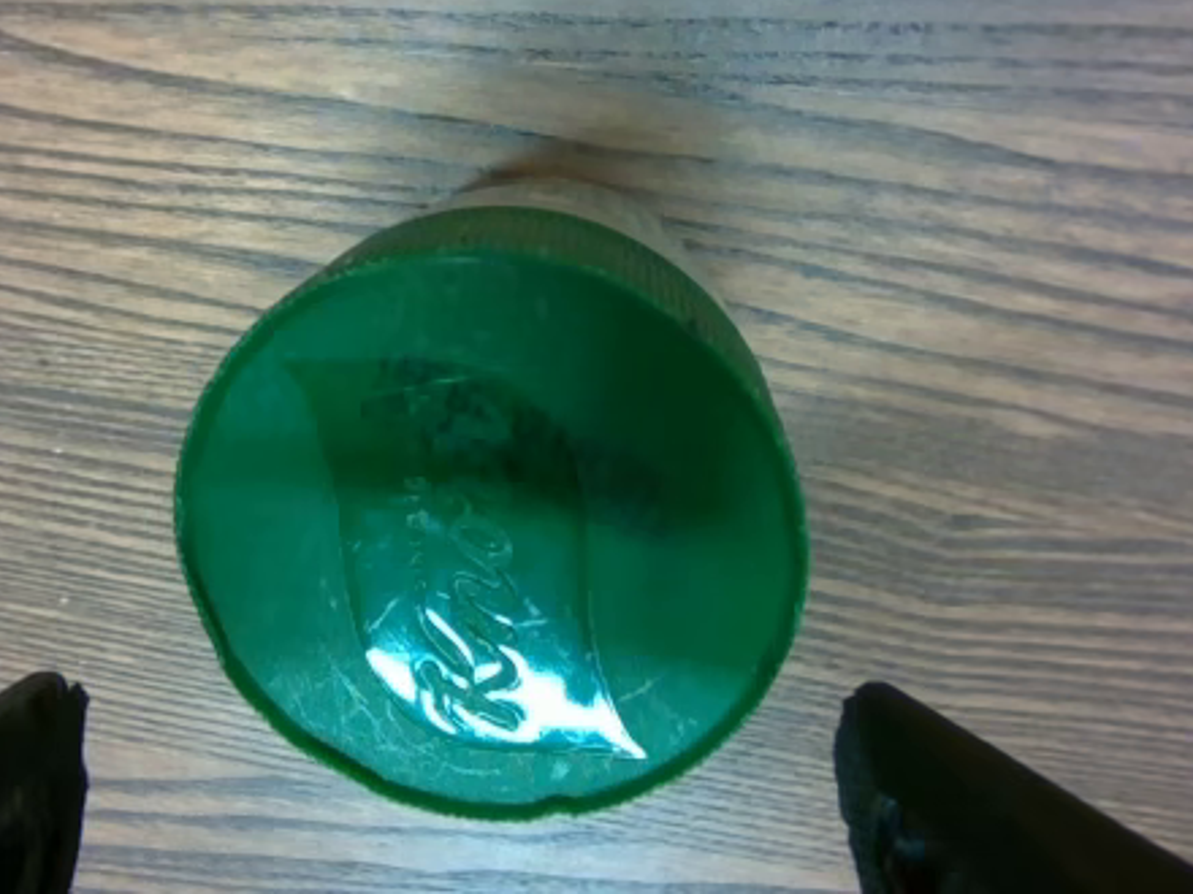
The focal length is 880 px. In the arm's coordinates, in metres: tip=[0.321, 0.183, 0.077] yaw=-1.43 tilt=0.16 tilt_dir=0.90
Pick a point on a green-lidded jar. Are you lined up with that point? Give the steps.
Green-lidded jar: pixel (492, 543)
Where the gripper would land: (480, 724)
Error right in the image ≈ 0.001 m
Error up in the image ≈ 0.022 m
Image right, in the arm's axes = (cos(yaw), sin(yaw)) = (cos(-1.43), sin(-1.43)) = (0.140, -0.990)
Image up, in the arm's axes = (-sin(yaw), cos(yaw)) = (0.990, 0.140)
Move = error right · image right + error up · image up = 0.001 · (0.140, -0.990) + 0.022 · (0.990, 0.140) = (0.022, 0.002) m
Goal = tip + move = (0.321, 0.183) + (0.022, 0.002) = (0.343, 0.185) m
Length of the move = √(0.022² + 0.002²) = 0.022 m
Lined up (within 0.02 m)? 0.022 ≥ 0.02, so no
